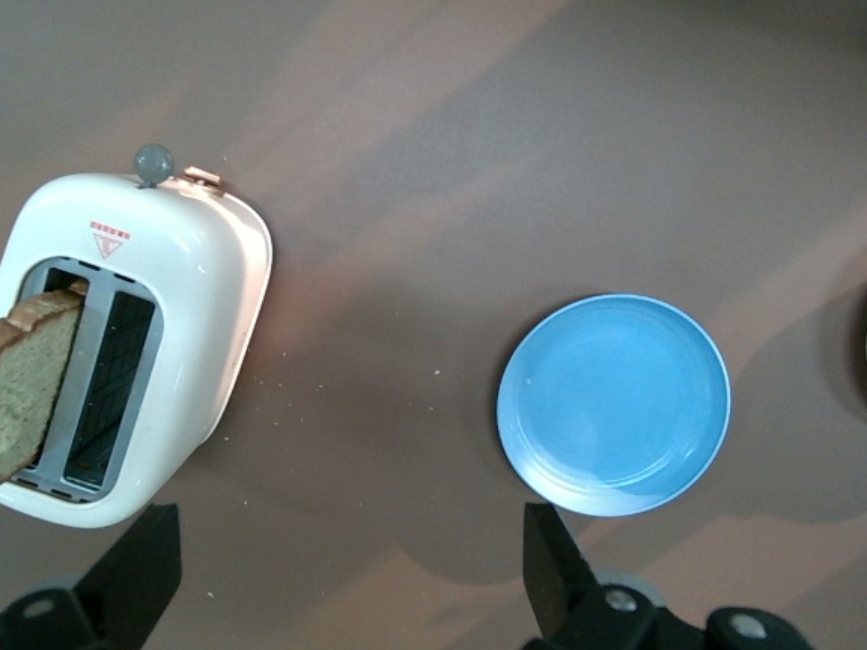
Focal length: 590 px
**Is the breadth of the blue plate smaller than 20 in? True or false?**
True.

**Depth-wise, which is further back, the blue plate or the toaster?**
blue plate

